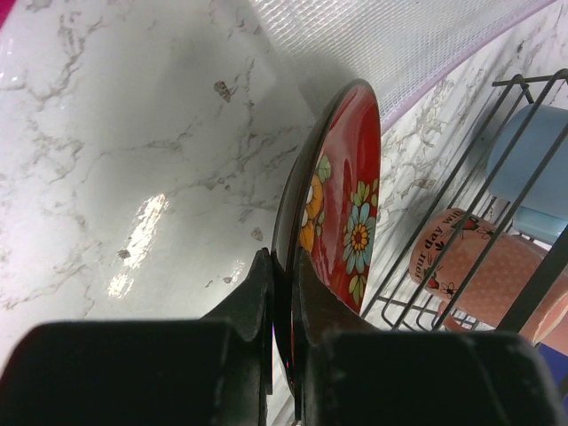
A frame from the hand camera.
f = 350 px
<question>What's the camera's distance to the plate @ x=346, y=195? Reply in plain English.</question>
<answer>Looks like 20.2 cm.</answer>
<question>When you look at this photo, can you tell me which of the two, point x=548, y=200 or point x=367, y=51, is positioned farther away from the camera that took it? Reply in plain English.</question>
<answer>I think point x=548, y=200.</answer>
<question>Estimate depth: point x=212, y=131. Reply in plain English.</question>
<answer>I'd say 17.1 cm.</answer>
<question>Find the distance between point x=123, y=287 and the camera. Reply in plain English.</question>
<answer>It's 18.0 cm away.</answer>
